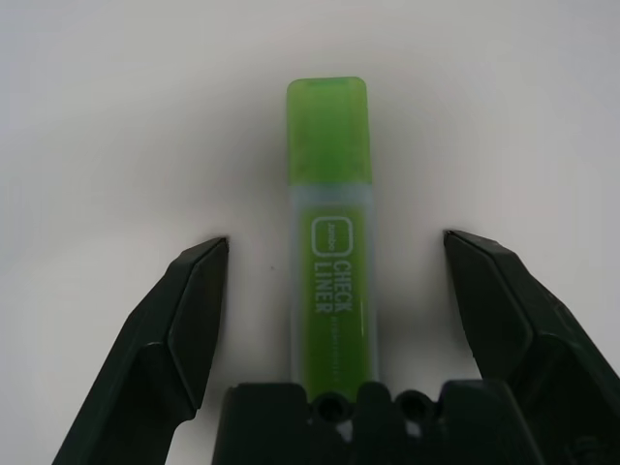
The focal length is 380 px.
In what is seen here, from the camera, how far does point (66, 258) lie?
12.4 centimetres

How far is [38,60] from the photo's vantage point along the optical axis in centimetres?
13.3

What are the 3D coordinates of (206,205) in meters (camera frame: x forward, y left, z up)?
(0.122, 0.033, 0.008)

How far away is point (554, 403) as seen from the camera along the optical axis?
75 mm

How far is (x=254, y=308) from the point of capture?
0.120 metres

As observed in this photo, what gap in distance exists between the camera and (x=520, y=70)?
0.121 m

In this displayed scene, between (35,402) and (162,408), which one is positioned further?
(35,402)

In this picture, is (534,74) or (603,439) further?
(534,74)

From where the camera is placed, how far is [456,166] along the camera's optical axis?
119 millimetres

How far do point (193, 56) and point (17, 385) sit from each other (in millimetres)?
122

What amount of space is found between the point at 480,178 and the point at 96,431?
0.115 m

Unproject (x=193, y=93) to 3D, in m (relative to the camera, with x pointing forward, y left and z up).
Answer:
(0.127, 0.039, 0.046)

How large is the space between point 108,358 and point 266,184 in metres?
0.068

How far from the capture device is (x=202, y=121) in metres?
0.126

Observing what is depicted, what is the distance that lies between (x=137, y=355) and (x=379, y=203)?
0.082m

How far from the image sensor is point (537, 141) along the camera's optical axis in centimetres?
11.8

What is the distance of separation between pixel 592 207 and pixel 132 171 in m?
0.145

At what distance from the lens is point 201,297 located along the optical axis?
9.8 centimetres

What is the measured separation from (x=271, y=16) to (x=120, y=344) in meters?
0.112

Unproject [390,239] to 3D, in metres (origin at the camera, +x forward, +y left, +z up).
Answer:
(0.122, -0.026, -0.003)
